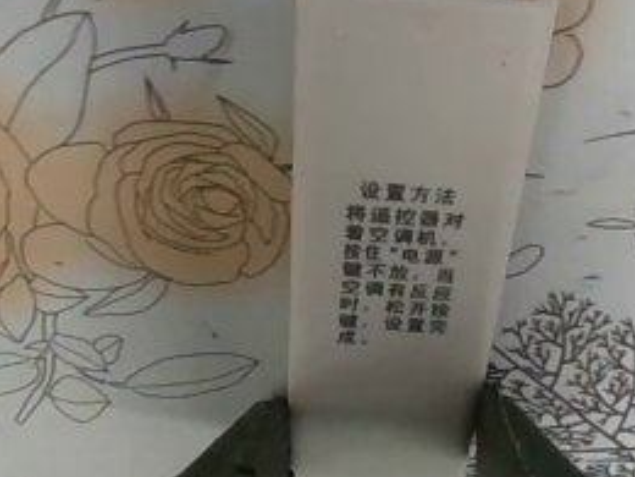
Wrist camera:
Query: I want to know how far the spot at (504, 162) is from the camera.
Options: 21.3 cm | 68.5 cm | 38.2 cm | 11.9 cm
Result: 11.9 cm
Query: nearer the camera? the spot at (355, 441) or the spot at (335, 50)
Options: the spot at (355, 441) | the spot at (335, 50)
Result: the spot at (335, 50)
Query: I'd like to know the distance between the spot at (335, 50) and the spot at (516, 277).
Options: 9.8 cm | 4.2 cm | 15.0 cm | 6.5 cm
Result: 4.2 cm
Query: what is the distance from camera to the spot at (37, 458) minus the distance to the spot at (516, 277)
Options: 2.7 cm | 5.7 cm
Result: 2.7 cm
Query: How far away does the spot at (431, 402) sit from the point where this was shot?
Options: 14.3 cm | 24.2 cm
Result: 14.3 cm
